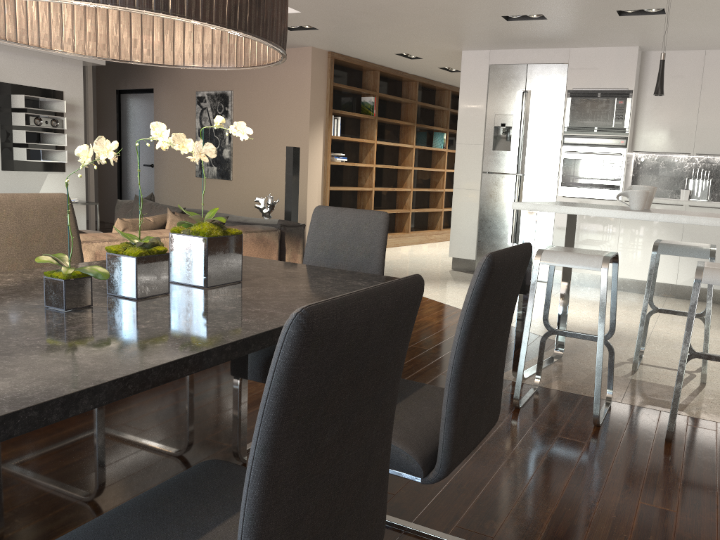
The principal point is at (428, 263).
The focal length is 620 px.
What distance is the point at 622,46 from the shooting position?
6.25m

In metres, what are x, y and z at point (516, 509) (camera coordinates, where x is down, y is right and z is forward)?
(0.85, 0.31, 2.14)

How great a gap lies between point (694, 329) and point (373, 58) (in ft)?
16.5

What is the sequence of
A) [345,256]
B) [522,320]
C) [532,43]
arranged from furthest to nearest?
1. [532,43]
2. [522,320]
3. [345,256]

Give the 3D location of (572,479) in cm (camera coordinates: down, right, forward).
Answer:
(83, 56, 238)

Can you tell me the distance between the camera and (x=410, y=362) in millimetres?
3706

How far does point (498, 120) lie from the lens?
22.6ft

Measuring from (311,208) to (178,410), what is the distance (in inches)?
234

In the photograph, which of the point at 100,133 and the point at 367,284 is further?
the point at 100,133

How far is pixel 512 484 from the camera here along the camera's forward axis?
2.31 meters

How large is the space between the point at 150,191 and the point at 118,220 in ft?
20.4

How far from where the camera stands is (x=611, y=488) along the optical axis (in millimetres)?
2331

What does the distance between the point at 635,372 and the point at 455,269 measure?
3.72 m

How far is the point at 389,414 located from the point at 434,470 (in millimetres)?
458

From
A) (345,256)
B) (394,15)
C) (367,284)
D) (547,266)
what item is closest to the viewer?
(367,284)

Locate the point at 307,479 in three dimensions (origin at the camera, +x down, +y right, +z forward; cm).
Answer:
(30, -17, 87)

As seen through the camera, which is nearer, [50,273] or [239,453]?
[50,273]

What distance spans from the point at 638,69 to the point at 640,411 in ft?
14.4

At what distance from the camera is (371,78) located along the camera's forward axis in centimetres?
835

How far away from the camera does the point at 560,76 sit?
6.55 meters

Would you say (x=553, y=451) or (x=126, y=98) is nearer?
(x=553, y=451)

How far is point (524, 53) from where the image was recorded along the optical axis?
6.67 meters

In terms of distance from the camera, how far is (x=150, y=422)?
1.71 metres
